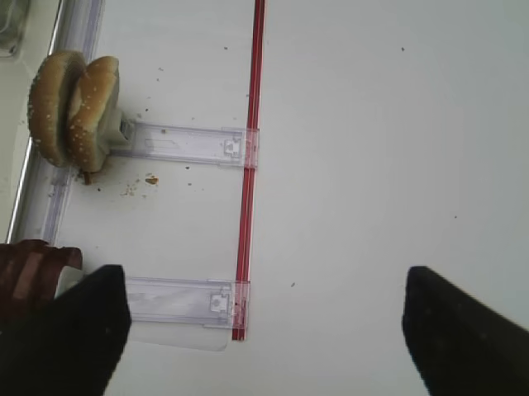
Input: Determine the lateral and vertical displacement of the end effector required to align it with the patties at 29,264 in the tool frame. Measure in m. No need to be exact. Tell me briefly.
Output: Shift 0.16 m to the left and 0.08 m down.
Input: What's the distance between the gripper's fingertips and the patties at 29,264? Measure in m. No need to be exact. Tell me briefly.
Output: 0.23 m in a straight line.
